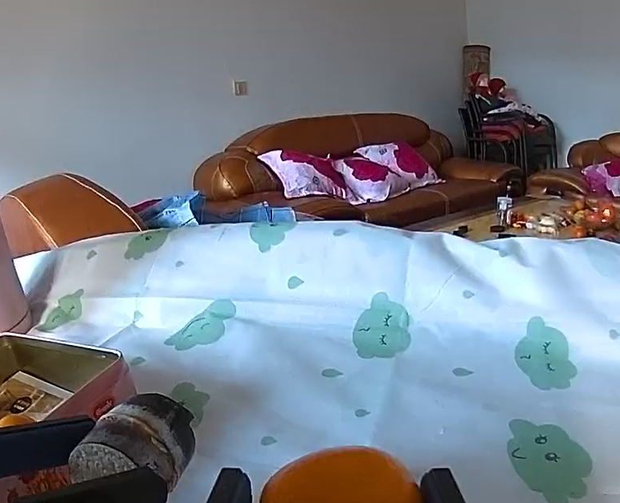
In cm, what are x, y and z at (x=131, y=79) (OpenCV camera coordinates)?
(-98.4, -99.6, 252.3)

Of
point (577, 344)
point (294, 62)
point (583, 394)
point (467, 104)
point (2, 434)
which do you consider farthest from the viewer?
point (467, 104)

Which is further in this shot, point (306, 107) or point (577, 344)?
point (306, 107)

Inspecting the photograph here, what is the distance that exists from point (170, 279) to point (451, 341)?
256 millimetres

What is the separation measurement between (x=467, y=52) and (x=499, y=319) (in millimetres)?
4641

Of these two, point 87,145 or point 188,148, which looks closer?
point 87,145

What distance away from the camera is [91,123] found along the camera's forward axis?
7.952 ft

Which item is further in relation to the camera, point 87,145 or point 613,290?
point 87,145

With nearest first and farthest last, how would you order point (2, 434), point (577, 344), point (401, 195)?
1. point (2, 434)
2. point (577, 344)
3. point (401, 195)

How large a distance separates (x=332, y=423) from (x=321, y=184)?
7.646 feet

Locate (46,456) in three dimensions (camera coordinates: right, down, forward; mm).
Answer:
(-101, 72, 155)

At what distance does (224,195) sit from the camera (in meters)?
2.594

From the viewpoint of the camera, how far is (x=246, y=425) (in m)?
0.266

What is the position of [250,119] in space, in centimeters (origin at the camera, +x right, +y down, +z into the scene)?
(-37.3, -85.2, 305.3)

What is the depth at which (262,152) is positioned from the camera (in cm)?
279.7

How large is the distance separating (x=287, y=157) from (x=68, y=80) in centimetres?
127.6

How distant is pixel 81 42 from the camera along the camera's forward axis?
2.292m

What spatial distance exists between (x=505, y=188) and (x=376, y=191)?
1139 millimetres

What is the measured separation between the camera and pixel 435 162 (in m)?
3.518

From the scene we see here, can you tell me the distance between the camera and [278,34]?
307.0 centimetres

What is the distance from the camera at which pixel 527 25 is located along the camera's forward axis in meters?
3.785

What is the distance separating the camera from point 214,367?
13.19 inches

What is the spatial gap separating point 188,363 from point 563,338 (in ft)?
0.895
